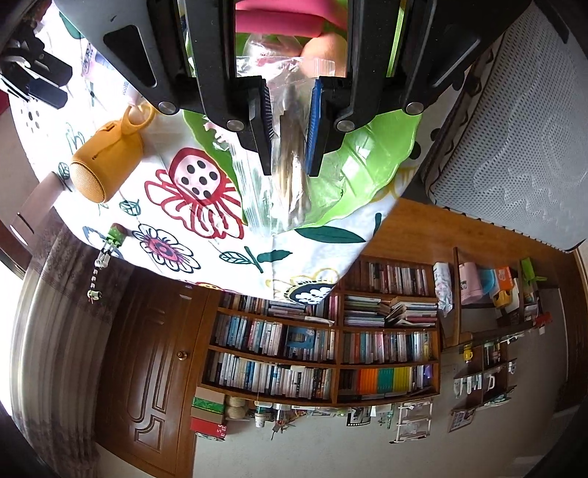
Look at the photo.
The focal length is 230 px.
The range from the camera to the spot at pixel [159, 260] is 44.0 cm.
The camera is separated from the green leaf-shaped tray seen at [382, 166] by 16.6 cm.
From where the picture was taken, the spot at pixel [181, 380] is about 114.7 cm away.
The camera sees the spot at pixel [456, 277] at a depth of 131.8 cm.
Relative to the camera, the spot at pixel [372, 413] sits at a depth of 104.2 cm.
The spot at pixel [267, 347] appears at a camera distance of 124.3 cm.
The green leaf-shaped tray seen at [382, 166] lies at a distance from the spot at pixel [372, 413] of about 159.8 cm.
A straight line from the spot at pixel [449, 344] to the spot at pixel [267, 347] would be 127.6 cm long.
